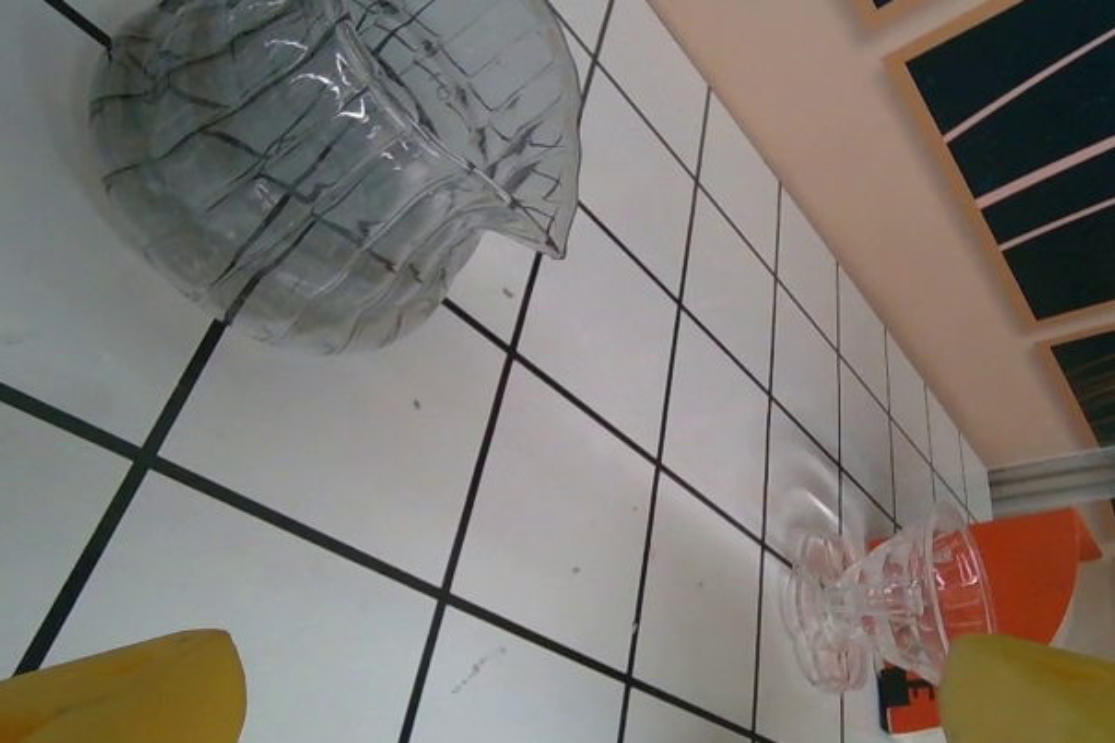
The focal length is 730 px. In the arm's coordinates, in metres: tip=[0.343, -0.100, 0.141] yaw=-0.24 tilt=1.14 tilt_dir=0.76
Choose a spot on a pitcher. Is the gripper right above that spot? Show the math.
Pitcher: pixel (319, 122)
Where the gripper would land: (168, 688)
Offset right in the picture ≈ -0.024 m (as if seen from straight overhead; perspective puts the point's pixel right of the landing spot)
Offset up in the picture ≈ 0.111 m
Picture right, in the arm's axes = (cos(yaw), sin(yaw)) = (cos(-0.24), sin(-0.24)) = (0.971, -0.238)
Picture up, in the arm's axes = (-sin(yaw), cos(yaw)) = (0.238, 0.971)
Move = offset right × picture right + offset up × picture up = -0.024 × (0.971, -0.238) + 0.111 × (0.238, 0.971) = (0.003, 0.113) m
New position = tip + move = (0.343, -0.100) + (0.003, 0.113) = (0.346, 0.013) m
Length of the move = √(0.003² + 0.113²) = 0.113 m
Lined up (within 0.02 m)? 0.113 ≥ 0.02, so no
